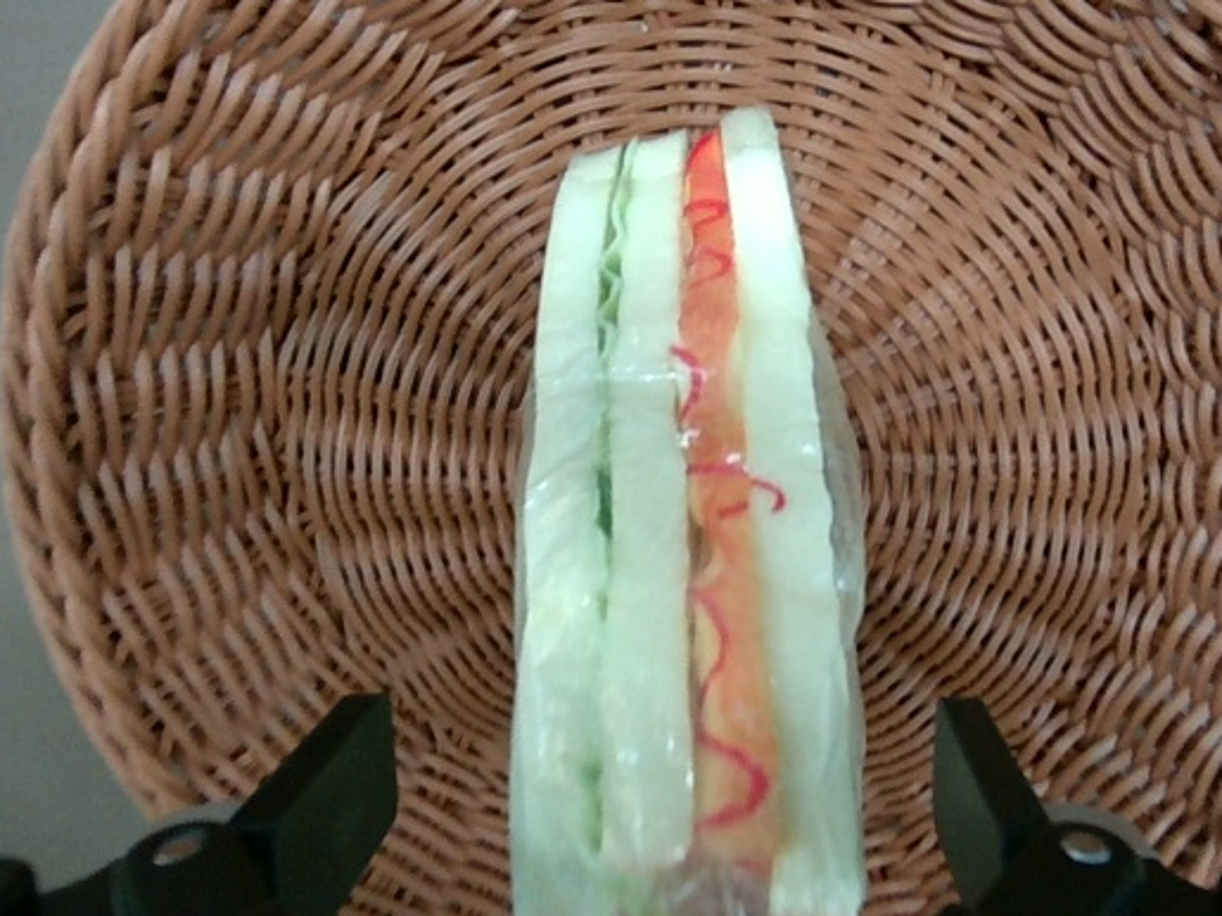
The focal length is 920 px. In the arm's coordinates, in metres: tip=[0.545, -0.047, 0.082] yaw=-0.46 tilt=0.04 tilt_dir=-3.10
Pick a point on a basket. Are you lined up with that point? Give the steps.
Basket: pixel (1125, 269)
Going straight down, the gripper lands at: (671, 712)
Error right in the image: about 0.102 m
Error up in the image: about 0.075 m
Image right, in the arm's axes = (cos(yaw), sin(yaw)) = (cos(-0.46), sin(-0.46)) = (0.896, -0.444)
Image up, in the arm's axes = (-sin(yaw), cos(yaw)) = (0.444, 0.896)
Move = error right * image right + error up * image up = 0.102 * (0.896, -0.444) + 0.075 * (0.444, 0.896) = (0.125, 0.022) m
Goal = tip + move = (0.545, -0.047) + (0.125, 0.022) = (0.670, -0.025) m
Length of the move = sqrt(0.125^2 + 0.022^2) = 0.127 m
Lined up (within 0.02 m)? 0.127 >= 0.02, so no
